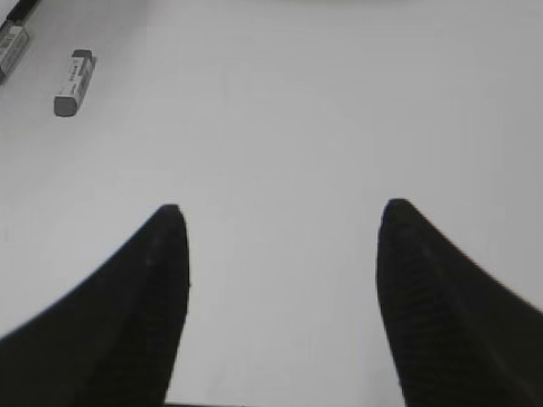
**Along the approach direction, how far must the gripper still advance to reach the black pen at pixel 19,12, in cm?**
Approx. 37.8 centimeters

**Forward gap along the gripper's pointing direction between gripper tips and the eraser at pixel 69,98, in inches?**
Approx. 11.1 inches

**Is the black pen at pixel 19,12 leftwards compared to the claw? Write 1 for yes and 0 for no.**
1

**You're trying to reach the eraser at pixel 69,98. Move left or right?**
Left

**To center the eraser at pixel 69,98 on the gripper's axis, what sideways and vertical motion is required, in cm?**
Left 15.3 centimeters, then down 7.1 centimeters

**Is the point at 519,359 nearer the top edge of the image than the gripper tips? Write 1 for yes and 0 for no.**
0

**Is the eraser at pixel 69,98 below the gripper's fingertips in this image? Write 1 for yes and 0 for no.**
0

